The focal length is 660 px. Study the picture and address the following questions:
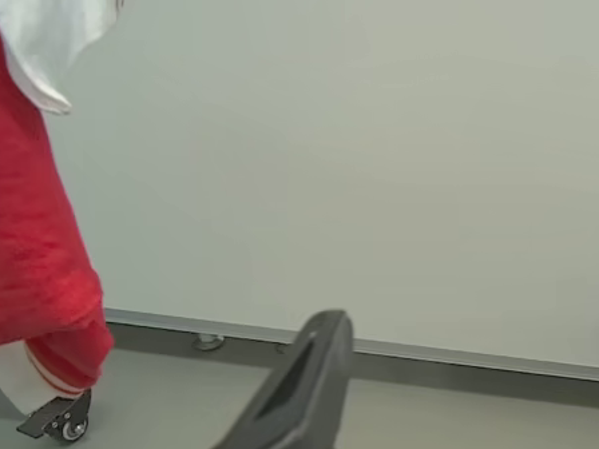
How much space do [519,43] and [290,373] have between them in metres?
0.563

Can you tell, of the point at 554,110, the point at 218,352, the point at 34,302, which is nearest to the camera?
the point at 34,302

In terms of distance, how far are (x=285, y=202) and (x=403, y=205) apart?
0.422 feet

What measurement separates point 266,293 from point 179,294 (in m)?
0.110

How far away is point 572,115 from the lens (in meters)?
0.596

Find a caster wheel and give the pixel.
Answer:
(59, 421)

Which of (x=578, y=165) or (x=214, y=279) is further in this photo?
(x=214, y=279)

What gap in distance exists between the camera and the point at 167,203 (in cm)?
77.9

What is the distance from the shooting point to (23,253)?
0.213 m

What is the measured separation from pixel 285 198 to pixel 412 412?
300 mm

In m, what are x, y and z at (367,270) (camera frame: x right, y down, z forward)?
(0.076, 0.052, 0.740)

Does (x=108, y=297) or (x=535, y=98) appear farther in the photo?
(x=108, y=297)

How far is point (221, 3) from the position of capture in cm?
65.8

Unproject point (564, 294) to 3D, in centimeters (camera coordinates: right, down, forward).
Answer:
(29.0, 7.6, 67.8)

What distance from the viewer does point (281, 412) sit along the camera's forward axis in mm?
88

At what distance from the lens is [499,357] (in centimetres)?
73.9

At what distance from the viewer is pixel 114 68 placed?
724mm

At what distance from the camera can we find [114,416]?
2.680ft
